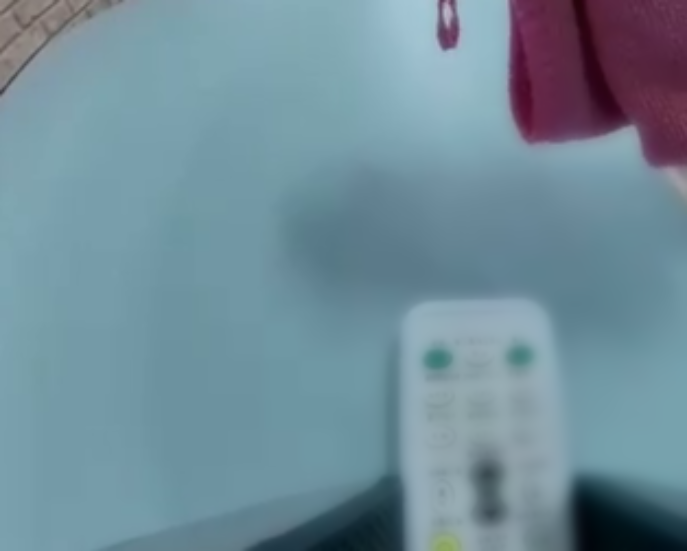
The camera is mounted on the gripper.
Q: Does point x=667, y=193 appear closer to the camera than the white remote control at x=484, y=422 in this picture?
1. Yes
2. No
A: 2
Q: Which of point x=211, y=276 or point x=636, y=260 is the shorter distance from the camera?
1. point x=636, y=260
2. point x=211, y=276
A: 1
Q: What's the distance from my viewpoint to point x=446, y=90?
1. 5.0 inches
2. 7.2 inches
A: 2
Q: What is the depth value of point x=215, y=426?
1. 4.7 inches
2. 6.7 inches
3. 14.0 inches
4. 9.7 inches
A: 1
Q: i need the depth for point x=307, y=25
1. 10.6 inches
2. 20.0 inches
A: 1
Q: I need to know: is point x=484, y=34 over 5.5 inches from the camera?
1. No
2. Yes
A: 2
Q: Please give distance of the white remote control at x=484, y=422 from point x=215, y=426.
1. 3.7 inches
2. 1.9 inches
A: 1
